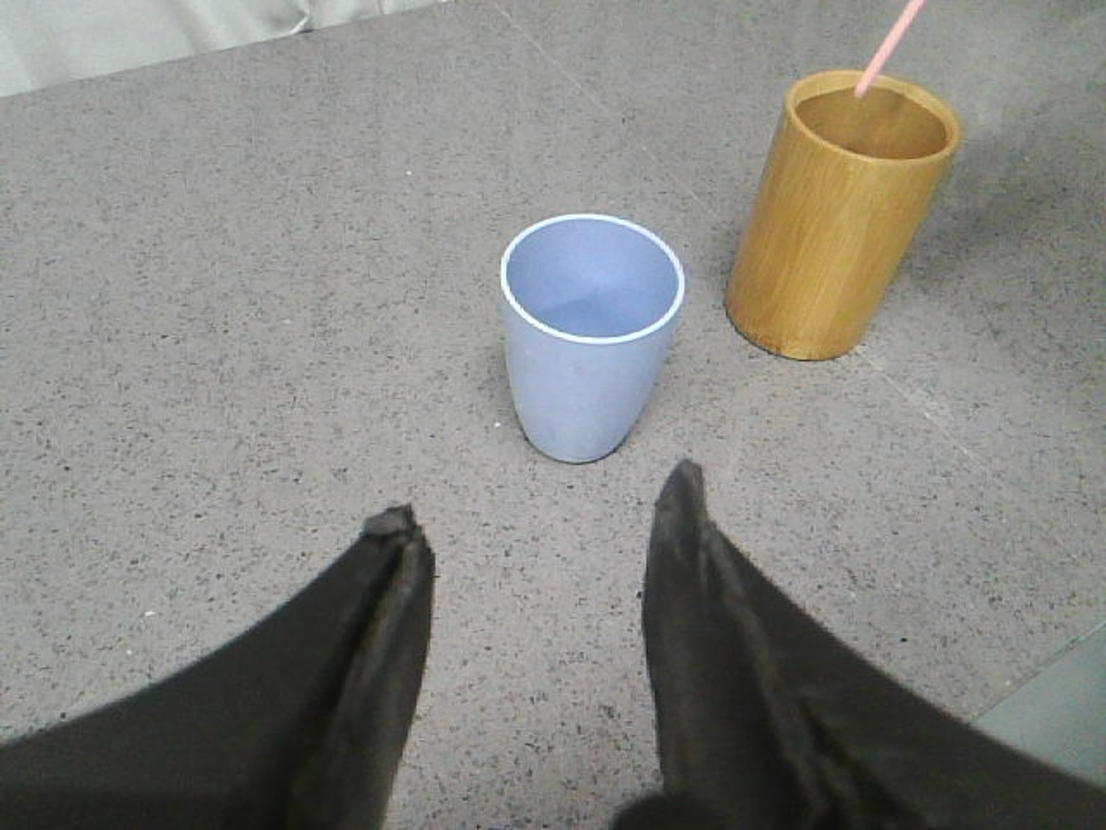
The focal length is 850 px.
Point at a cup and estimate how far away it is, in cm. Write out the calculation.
Pixel: (590, 280)
Edge pixels: (592, 215), (592, 460)
Span in the image = 460 - 215 = 245 px
True span: about 11.8 cm
Distance = focal length * true span / span in the image = 850 * 11.8 / 245 = 40.9 cm
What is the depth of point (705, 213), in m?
0.56
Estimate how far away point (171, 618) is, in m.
0.36
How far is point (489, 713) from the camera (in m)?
0.34
